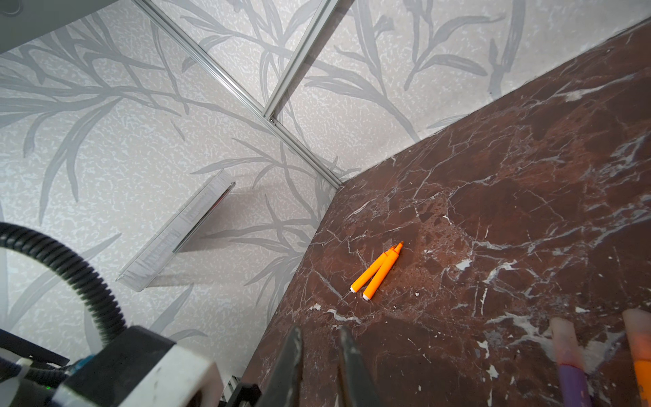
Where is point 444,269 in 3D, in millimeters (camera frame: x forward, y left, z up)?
(340, -189, -89)

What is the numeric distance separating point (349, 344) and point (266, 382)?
565 millimetres

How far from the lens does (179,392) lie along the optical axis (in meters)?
0.08

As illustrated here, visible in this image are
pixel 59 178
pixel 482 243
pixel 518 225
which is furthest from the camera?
pixel 59 178

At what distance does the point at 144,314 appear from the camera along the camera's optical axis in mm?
608

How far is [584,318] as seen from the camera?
0.668 ft

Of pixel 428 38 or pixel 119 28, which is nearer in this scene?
pixel 428 38

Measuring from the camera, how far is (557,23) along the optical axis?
396 mm

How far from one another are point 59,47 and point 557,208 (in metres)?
1.14

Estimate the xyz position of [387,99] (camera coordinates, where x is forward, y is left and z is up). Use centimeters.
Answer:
(63.6, -19.6, 27.6)

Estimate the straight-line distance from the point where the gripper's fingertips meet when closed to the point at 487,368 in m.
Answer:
0.25

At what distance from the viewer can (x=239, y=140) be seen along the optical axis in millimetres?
837

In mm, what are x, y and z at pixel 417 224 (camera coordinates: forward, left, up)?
(444, -194, -35)

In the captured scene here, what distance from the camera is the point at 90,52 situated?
666mm

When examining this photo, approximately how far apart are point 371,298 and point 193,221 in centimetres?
48.5

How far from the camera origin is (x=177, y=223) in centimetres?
59.3

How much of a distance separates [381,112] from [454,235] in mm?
434

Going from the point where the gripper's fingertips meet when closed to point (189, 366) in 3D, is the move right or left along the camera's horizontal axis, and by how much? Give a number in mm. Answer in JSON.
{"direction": "left", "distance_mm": 49}

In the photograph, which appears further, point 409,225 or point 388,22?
point 388,22

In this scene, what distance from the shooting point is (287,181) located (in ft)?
2.95

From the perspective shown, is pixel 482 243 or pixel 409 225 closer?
pixel 482 243

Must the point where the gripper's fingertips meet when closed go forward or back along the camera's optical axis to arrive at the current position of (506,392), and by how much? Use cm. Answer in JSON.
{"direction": "forward", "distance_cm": 11.9}

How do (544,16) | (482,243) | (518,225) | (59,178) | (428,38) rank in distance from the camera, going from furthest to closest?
(59,178) > (428,38) > (544,16) > (482,243) > (518,225)

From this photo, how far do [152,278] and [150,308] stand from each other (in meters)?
0.13

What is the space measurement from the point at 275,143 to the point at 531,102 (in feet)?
2.44

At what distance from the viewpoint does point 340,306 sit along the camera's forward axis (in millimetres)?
480

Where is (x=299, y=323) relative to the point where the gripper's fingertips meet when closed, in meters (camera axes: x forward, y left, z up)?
(0.467, 0.042, -0.220)
